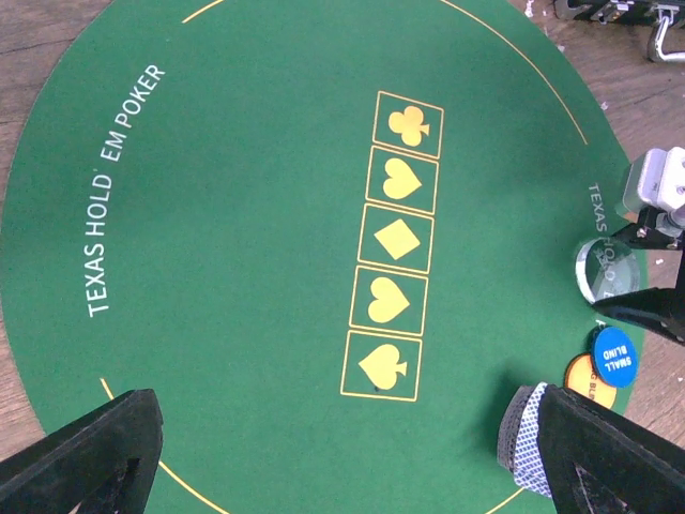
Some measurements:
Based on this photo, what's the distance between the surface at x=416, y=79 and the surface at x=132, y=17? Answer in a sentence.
I get 20.6 cm.
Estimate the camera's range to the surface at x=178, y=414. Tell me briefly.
Somewhere near 25.1 cm.
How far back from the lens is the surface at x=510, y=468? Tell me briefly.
28.2 cm or so.
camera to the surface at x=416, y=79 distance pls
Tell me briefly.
Around 33.0 cm.
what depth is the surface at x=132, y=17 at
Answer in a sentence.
The camera is 27.5 cm from the surface at x=132, y=17.
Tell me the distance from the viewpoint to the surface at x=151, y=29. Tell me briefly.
27.7 cm or so.
